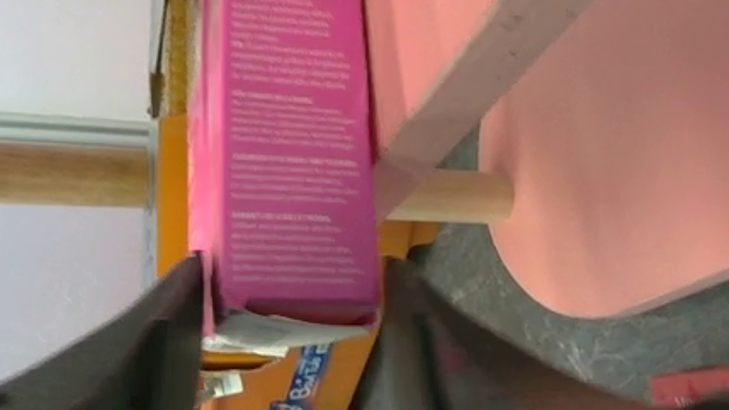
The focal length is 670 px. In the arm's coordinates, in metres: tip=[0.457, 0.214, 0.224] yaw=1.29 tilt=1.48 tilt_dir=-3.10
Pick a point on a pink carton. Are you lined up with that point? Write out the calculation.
Pink carton: at (282, 106)
Where the gripper would land, going straight down: right of the picture
Error right in the picture ≈ 0.020 m, ignoring height (the point only appears left of the landing spot because of the viewpoint)
Error up in the picture ≈ 0.031 m
Picture right, in the arm's axes = (cos(yaw), sin(yaw)) = (cos(1.29), sin(1.29)) = (0.277, 0.961)
Picture up, in the arm's axes = (-sin(yaw), cos(yaw)) = (-0.961, 0.277)
Move = error right · picture right + error up · picture up = 0.020 · (0.277, 0.961) + 0.031 · (-0.961, 0.277) = (-0.024, 0.028) m
Target = tip + move = (0.457, 0.214) + (-0.024, 0.028) = (0.433, 0.242) m
Length of the move = √((-0.024)² + 0.028²) = 0.037 m
Lined up (within 0.02 m)? 0.037 ≥ 0.02, so no
